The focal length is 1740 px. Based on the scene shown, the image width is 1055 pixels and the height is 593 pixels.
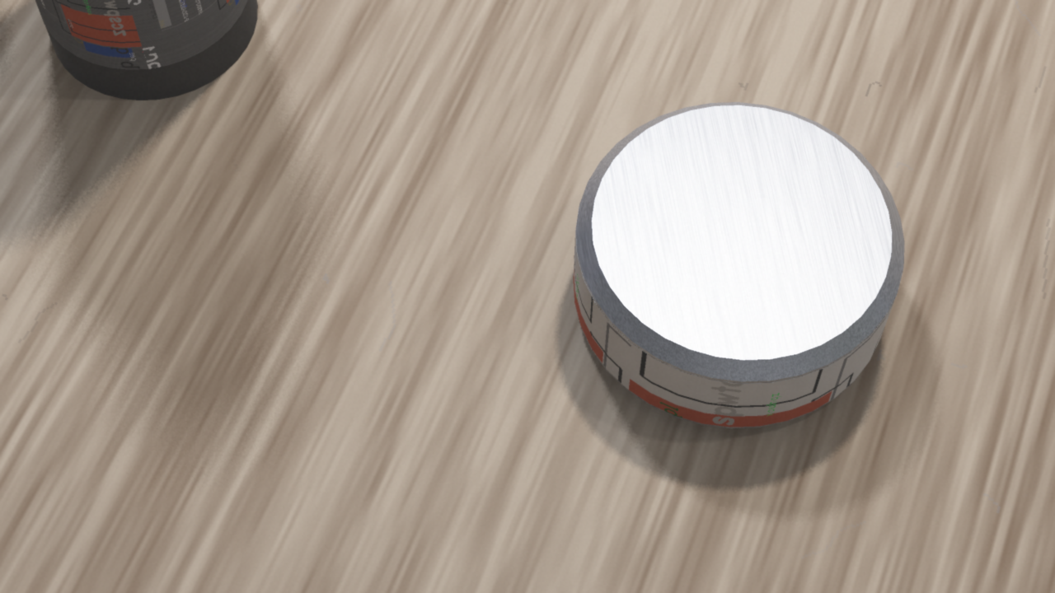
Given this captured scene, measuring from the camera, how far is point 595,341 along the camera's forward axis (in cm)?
45.7

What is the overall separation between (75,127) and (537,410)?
0.532ft

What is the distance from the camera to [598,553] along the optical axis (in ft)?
1.44

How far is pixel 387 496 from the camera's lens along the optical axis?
1.469 ft

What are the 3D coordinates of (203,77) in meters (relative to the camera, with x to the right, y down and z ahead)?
(-0.095, -0.064, 0.509)

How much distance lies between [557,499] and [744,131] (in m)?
0.11

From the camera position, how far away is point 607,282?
439mm

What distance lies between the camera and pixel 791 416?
0.45 m

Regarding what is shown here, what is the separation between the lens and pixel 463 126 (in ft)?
1.66

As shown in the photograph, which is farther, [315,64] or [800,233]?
[315,64]

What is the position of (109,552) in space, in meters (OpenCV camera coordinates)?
(-0.106, 0.065, 0.440)

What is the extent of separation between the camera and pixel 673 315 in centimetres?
43.4

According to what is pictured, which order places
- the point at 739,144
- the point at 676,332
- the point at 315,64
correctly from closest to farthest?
the point at 676,332
the point at 739,144
the point at 315,64

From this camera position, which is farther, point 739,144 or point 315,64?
point 315,64

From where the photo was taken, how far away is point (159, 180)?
19.52 inches

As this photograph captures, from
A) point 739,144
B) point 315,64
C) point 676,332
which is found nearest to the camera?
point 676,332

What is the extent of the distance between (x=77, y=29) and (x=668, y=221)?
175 mm

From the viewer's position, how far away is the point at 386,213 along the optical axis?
490mm

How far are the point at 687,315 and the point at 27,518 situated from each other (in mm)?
176

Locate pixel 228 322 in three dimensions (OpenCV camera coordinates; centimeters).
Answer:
(-8.1, 0.7, 47.3)

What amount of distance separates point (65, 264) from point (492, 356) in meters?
0.12

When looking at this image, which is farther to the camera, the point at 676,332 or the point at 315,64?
the point at 315,64

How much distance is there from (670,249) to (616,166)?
2.9 cm
